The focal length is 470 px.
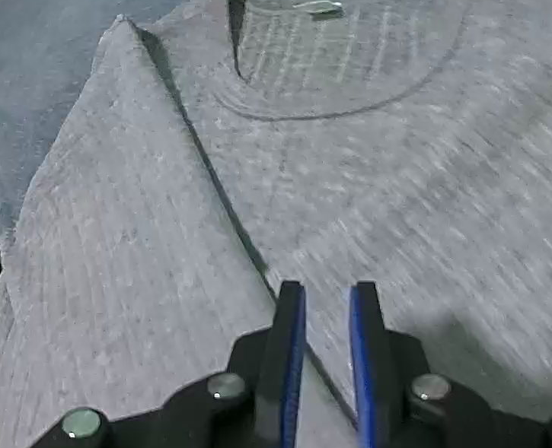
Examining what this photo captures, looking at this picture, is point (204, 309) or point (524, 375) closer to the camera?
point (524, 375)

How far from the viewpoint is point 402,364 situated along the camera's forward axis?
9.3cm

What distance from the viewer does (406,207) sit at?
0.595ft

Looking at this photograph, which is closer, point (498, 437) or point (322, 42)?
point (498, 437)

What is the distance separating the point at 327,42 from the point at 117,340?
202 millimetres

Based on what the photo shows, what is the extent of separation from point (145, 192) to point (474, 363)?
0.198 meters

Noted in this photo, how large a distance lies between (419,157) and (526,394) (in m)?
0.103

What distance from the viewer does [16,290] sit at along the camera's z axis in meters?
0.286

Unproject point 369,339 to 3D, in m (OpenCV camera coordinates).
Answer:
(0.020, 0.026, 0.101)

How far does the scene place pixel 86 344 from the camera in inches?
9.69

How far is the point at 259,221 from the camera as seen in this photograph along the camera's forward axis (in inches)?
8.75

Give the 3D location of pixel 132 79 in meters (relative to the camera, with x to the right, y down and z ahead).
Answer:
(-0.102, -0.098, 0.306)

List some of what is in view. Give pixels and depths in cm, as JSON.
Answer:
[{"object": "grey knit sweater", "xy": [481, 173], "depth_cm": 16.9}]

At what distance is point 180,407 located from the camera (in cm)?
8.1

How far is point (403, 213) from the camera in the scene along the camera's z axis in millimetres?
181

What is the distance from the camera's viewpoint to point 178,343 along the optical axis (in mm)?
216

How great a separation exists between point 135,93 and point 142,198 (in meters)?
0.083

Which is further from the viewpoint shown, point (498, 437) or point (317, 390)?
point (317, 390)
